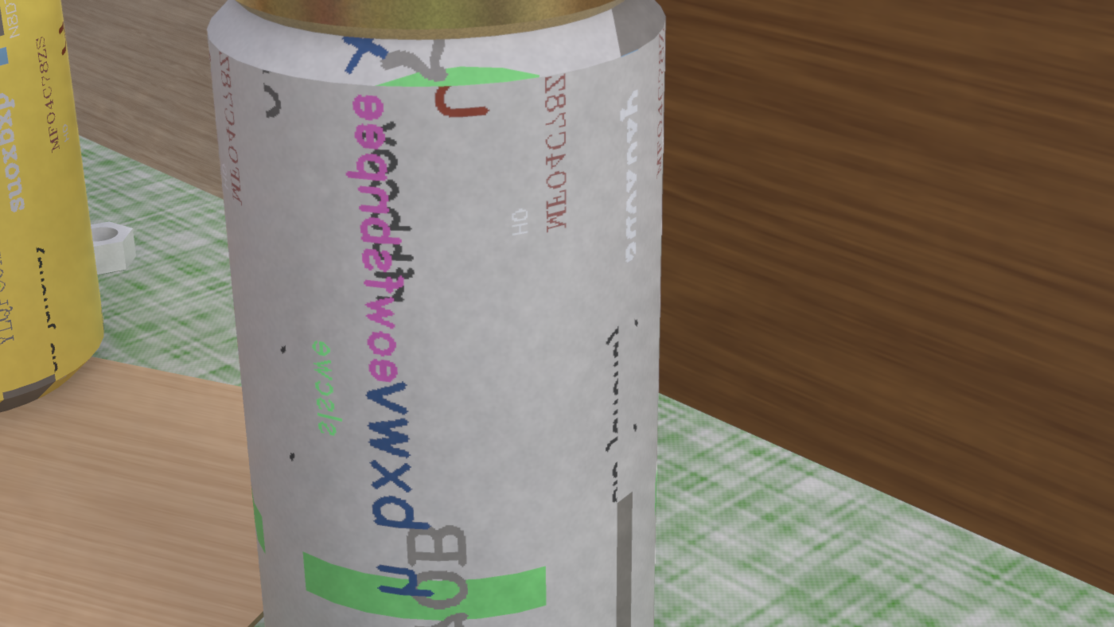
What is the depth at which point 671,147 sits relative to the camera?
75.8cm

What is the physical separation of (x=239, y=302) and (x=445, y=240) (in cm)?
4.3

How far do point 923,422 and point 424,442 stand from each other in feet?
1.589

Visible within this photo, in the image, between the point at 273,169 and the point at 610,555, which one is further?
the point at 610,555

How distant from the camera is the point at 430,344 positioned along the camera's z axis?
0.797 ft

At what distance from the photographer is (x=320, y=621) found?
10.67 inches

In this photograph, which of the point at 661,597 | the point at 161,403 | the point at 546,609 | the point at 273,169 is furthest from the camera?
the point at 161,403

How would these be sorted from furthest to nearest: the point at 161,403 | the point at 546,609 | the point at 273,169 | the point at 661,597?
the point at 161,403 → the point at 661,597 → the point at 546,609 → the point at 273,169

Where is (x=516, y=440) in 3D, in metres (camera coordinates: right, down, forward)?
(-0.006, 0.019, 0.252)

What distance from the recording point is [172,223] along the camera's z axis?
496 mm

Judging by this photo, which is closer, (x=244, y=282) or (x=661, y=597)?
(x=244, y=282)

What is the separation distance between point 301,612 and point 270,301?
0.178ft

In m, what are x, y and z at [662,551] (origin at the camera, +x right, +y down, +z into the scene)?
(0.021, 0.047, 0.338)

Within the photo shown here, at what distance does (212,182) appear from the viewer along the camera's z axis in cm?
245.6

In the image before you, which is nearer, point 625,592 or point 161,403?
point 625,592

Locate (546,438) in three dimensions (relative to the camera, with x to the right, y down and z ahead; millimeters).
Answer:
(-2, 19, 254)

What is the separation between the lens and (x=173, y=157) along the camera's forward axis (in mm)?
2554

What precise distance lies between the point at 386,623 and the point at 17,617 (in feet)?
0.299

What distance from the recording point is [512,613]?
0.867ft

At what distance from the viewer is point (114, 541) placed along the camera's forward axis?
341 millimetres

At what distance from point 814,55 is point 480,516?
46.4 cm

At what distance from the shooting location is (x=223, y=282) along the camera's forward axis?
45.8 cm

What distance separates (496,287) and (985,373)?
467 millimetres
